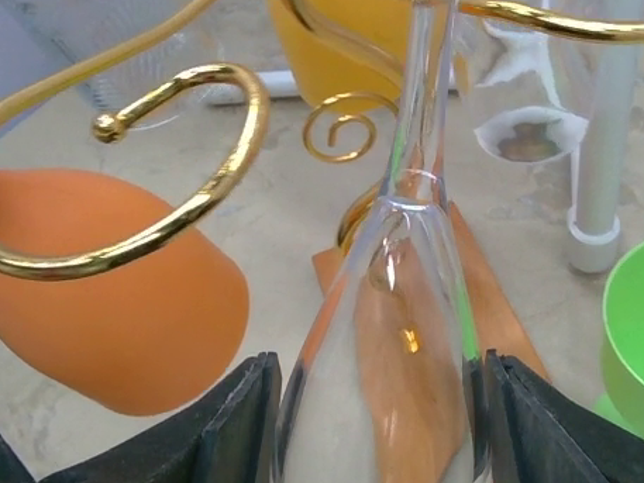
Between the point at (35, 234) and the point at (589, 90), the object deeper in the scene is the point at (589, 90).
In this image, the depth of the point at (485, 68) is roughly 0.27 m.
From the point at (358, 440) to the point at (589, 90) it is 0.22 m.
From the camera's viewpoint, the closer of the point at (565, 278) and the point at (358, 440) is the point at (358, 440).
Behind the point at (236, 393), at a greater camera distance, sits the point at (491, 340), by 0.29 m.
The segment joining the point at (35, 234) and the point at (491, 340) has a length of 0.29 m.
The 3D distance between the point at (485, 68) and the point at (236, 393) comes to 0.21 m.
